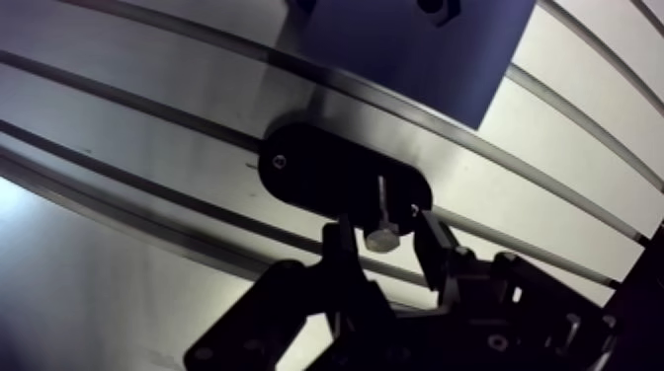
Is the blue square block at (415, 50) or the slotted aluminium table at (148, 108) the nearer one? Reply in plain English.

Depth-wise, of the blue square block at (415, 50) and the slotted aluminium table at (148, 108), the nearer is the blue square block.

How far is the slotted aluminium table at (148, 108) to the point at (583, 151)? Roughly is fine. Reply in plain English.

Taking depth into account, the slotted aluminium table at (148, 108) and the point at (583, 151) are 28 cm apart.

Please identify which of the point at (157, 154) and the point at (600, 251) is nearest the camera. Reply in plain English.

The point at (157, 154) and the point at (600, 251) differ in depth, and the closer of them is the point at (157, 154).

closer one? the black oval holder plate at (316, 178) / the point at (405, 71)
Reply in plain English.

Between the black oval holder plate at (316, 178) and the point at (405, 71), the one more in the foreground is the point at (405, 71).

Quick one: the point at (194, 117) or the point at (567, 239), which is farther out from the camera? Reply in plain English.

Between the point at (567, 239) and the point at (194, 117), the one lying at greater depth is the point at (567, 239).

the depth at the point at (232, 299)? Roughly is fine. Reply in plain English.

From the viewpoint of this photo, the point at (232, 299) is 24 cm away.

What's the camera's distance to the point at (583, 151)? Roughly is fine. Reply in plain English.

From the viewpoint of this photo, the point at (583, 151) is 21 cm away.

If I drew a straight line from the point at (157, 154) to the black oval holder plate at (316, 178), how long would it be? Roughly is fine. Reply in plain English.

The distance of the point at (157, 154) from the black oval holder plate at (316, 178) is about 10 cm.

